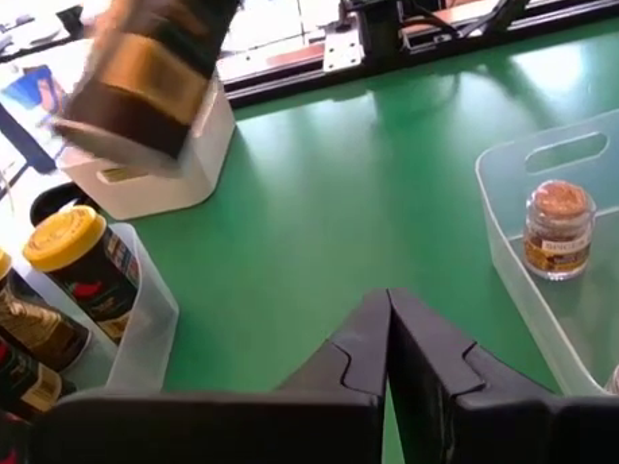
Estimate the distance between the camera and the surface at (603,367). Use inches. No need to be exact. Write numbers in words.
Nine inches.

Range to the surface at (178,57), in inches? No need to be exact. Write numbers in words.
Seven inches.

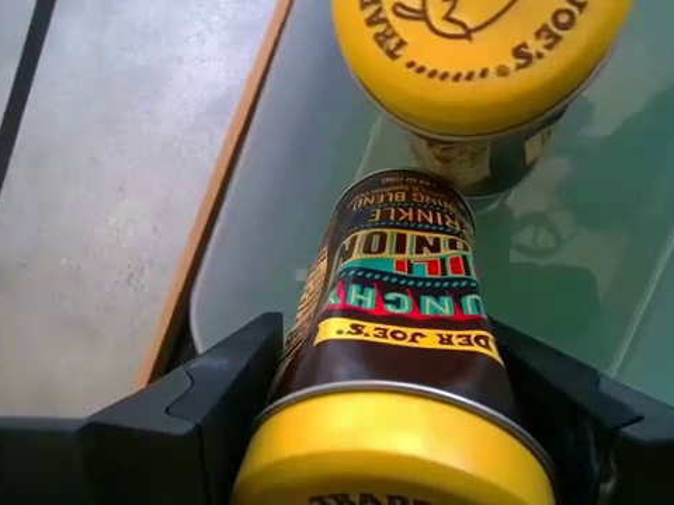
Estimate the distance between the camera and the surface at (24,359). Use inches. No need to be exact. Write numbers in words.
Fifty-three inches.

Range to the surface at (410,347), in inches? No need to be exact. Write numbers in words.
Three inches.

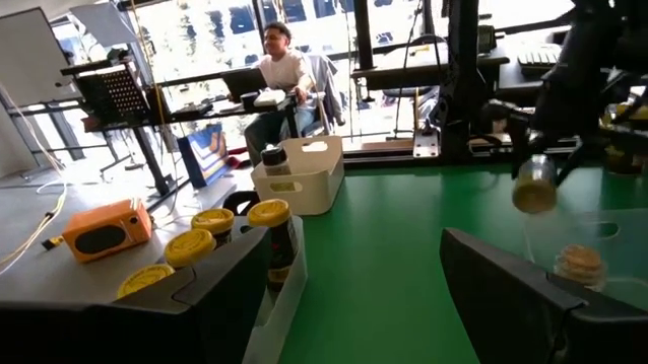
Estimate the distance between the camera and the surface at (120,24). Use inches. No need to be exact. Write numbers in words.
One hundred seventeen inches.

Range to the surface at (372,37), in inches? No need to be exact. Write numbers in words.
Forty-one inches.

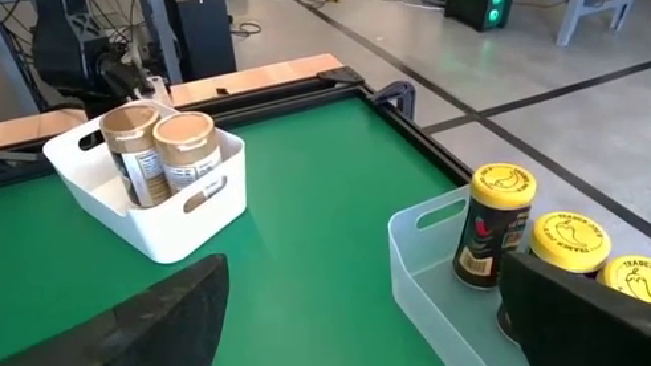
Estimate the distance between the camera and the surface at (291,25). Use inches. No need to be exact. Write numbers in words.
One hundred thirty-four inches.

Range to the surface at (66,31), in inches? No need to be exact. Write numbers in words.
Nineteen inches.

